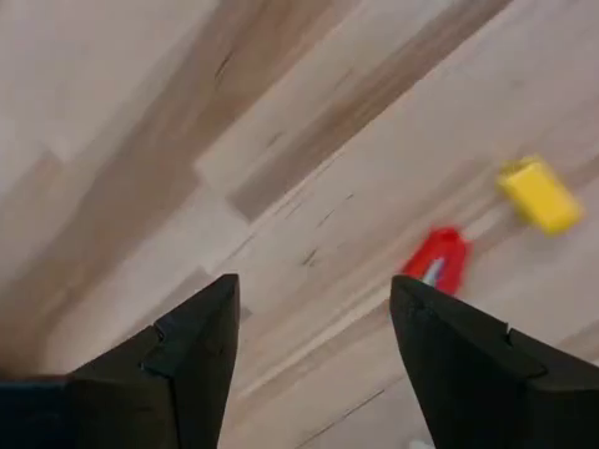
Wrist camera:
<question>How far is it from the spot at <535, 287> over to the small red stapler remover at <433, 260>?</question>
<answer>Approximately 0.071 m.</answer>
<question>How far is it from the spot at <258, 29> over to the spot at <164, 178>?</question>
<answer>Approximately 0.088 m.</answer>
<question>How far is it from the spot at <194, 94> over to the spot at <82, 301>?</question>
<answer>Approximately 0.145 m.</answer>
